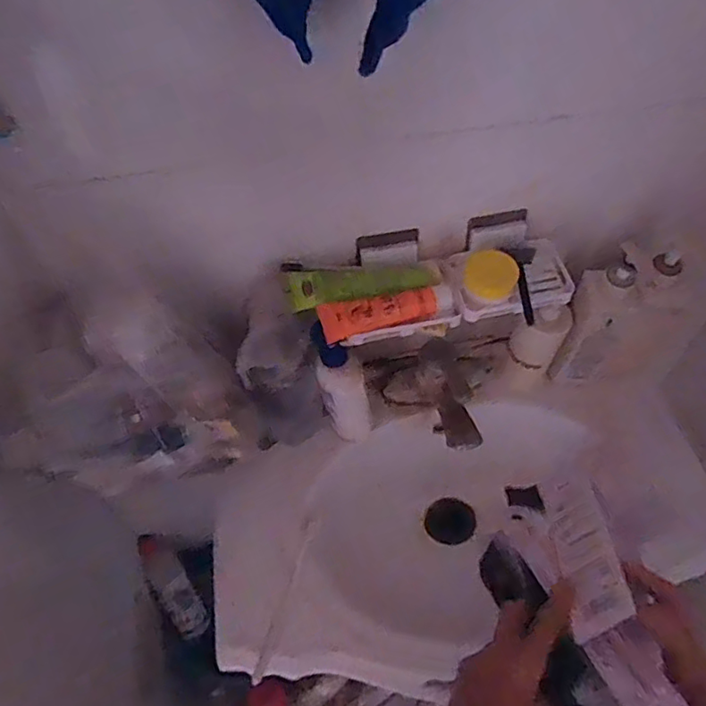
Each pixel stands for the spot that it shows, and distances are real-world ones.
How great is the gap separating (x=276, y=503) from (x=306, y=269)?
0.28 m

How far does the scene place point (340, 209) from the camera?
0.60 m

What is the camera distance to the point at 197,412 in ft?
1.91

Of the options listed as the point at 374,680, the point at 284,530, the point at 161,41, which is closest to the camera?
the point at 161,41

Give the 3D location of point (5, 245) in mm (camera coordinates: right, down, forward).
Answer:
(-281, -88, 477)

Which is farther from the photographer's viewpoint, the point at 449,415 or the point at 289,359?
the point at 449,415

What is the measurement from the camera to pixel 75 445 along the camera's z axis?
0.55 meters

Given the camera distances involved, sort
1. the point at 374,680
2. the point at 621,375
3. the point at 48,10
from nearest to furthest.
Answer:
the point at 48,10 < the point at 374,680 < the point at 621,375

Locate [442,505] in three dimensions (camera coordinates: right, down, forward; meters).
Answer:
(0.131, 0.221, 0.837)

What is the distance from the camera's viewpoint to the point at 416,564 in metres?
0.80

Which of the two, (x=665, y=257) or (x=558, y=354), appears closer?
(x=665, y=257)

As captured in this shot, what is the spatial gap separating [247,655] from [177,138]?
513 mm

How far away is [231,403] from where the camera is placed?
60.0 centimetres

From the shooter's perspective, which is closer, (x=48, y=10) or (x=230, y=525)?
(x=48, y=10)

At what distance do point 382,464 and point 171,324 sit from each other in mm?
401

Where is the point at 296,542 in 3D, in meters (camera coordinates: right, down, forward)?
(-0.064, 0.217, 0.669)

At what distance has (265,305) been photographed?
1.955 feet

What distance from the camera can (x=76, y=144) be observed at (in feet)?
1.57

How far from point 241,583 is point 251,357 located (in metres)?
0.25

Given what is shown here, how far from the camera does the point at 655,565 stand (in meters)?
0.71

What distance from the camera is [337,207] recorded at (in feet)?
1.95

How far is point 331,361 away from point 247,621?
28.8 cm

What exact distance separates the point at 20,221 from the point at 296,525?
42.1cm
